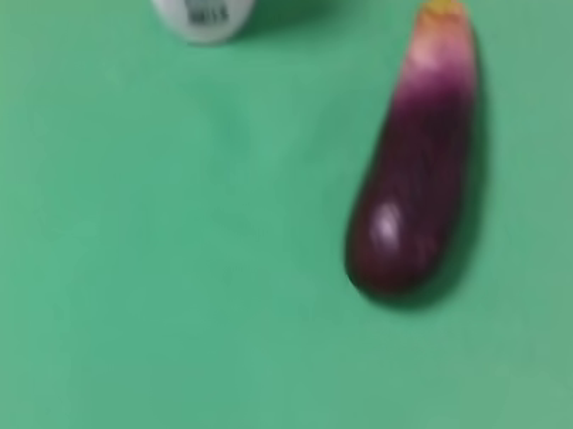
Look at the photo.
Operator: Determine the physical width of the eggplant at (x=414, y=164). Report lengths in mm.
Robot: ~36 millimetres
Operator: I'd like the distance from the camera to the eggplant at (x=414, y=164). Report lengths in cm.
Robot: ~34.0 centimetres
